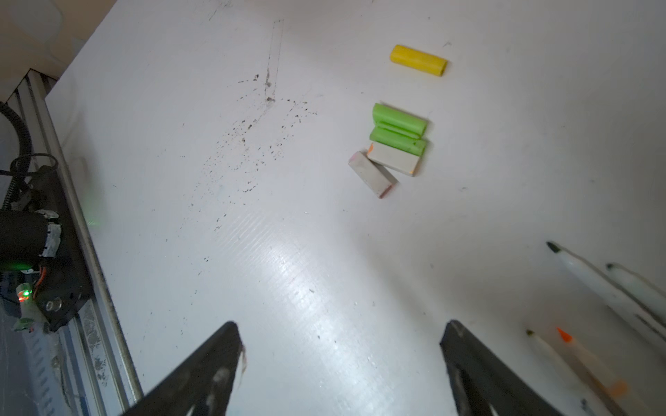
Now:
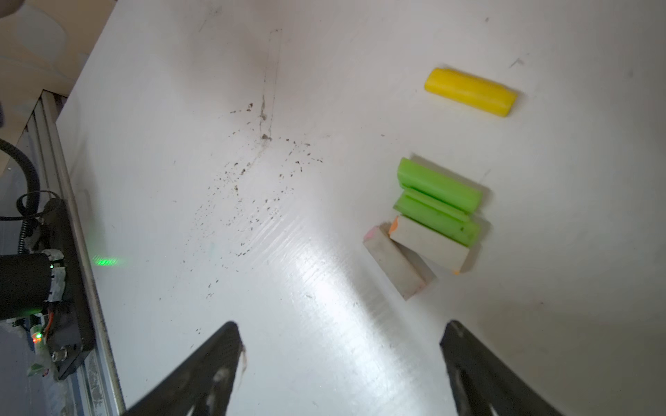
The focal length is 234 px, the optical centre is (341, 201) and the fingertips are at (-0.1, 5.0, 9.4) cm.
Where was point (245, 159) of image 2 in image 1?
[251, 117]
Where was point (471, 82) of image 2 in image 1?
[418, 54]
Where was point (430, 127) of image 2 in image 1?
[394, 85]
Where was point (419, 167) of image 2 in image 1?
[387, 109]
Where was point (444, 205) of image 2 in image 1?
[403, 130]
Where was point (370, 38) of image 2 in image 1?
[352, 27]
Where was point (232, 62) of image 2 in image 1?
[240, 44]
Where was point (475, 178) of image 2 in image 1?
[422, 115]
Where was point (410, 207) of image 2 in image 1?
[381, 134]
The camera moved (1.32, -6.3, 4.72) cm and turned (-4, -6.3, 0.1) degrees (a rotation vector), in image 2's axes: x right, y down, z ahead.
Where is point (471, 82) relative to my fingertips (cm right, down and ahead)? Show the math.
Same point in image 1: (418, 54)
Lens distortion: small, but non-square pixels can throw off triangulation
Depth by eye ≈ 11.6 cm
Right of the camera ≈ 6.5 cm
Down from the camera ≈ -5.5 cm
Offset = (right, down, depth) − fingertips = (6.5, -5.5, 11.6) − (-0.1, 5.0, 9.4) = (6.6, -10.5, 2.2) cm
Would closing now pinch that exact spot? no
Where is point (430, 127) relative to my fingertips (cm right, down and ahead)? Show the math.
Same point in image 1: (394, 85)
Lens distortion: small, but non-square pixels can throw off triangulation
Depth by eye ≈ 13.0 cm
Right of the camera ≈ 5.0 cm
Down from the camera ≈ -3.9 cm
Offset = (right, down, depth) − fingertips = (5.0, -3.9, 13.0) − (-0.1, 5.0, 9.4) = (5.1, -8.9, 3.6) cm
Would closing now pinch that exact spot? no
